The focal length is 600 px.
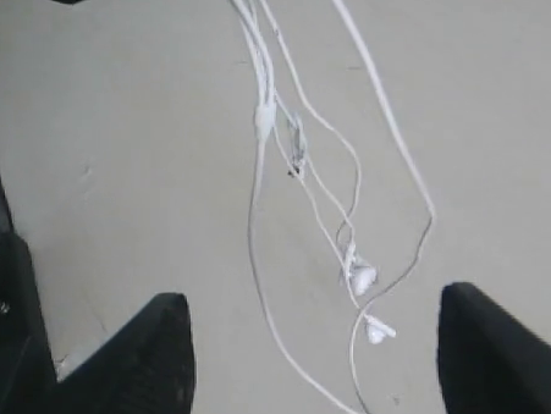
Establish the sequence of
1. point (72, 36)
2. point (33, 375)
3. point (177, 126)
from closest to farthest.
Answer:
point (33, 375)
point (177, 126)
point (72, 36)

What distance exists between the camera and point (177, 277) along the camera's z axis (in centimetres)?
48.7

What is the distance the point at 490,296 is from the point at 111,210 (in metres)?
0.484

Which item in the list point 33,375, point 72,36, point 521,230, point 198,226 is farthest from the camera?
point 72,36

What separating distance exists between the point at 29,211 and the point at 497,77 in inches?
17.62

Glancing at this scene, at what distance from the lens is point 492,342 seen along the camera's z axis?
10.1 centimetres

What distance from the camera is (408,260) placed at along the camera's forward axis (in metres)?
0.437

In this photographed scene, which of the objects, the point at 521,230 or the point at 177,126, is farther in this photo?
the point at 177,126

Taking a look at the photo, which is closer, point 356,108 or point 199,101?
point 356,108

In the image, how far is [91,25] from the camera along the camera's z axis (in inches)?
30.46

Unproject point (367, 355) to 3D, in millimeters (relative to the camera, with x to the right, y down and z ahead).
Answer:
(61, 98, 403)

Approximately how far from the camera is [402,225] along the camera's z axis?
0.456 metres

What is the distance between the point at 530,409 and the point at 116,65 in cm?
67.6

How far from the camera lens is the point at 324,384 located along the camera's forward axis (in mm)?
401

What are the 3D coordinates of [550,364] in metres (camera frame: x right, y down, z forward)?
(0.040, 0.023, 0.088)

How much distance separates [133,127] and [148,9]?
22.0cm

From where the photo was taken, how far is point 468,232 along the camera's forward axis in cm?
43.6

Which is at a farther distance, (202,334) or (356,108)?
(356,108)

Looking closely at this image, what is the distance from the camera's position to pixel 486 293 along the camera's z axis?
0.109m

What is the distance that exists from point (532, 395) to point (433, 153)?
416mm

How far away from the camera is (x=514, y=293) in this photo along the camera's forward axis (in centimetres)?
39.9

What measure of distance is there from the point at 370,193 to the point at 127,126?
0.279m

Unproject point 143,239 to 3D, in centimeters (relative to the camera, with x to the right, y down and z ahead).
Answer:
(-11.2, 2.8, 52.2)
